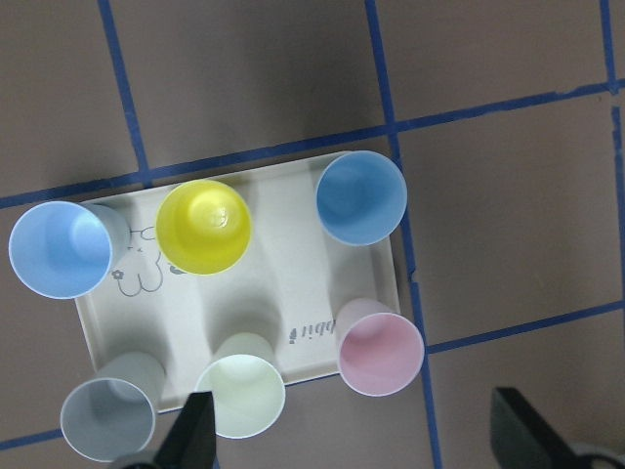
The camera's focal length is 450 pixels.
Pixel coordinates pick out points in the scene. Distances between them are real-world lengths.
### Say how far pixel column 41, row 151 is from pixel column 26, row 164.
The real-world distance between pixel column 41, row 151 and pixel column 26, row 164 is approximately 18 millimetres.

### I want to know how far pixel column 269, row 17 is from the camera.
Pixel column 269, row 17 lies at roughly 417 millimetres from the camera.

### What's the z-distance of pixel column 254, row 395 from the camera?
In camera coordinates, pixel column 254, row 395 has a depth of 414 millimetres.

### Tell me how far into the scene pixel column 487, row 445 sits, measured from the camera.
From where the picture was taken, pixel column 487, row 445 is about 520 millimetres away.

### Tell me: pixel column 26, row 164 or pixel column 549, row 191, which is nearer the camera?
Between pixel column 26, row 164 and pixel column 549, row 191, the one that comes first in depth is pixel column 26, row 164.

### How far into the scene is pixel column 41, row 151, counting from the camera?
The distance from the camera to pixel column 41, row 151 comes out to 411 millimetres.

